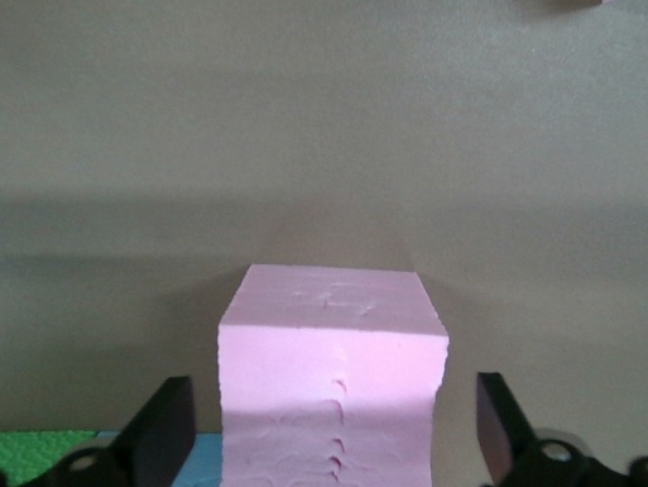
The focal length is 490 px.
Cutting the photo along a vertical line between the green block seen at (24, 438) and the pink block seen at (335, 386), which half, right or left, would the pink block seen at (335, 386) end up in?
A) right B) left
A)
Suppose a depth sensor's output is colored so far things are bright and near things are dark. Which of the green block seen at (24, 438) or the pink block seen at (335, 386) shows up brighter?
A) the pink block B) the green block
B)
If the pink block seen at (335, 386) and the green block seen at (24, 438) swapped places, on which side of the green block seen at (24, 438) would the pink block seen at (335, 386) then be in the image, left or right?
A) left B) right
A)
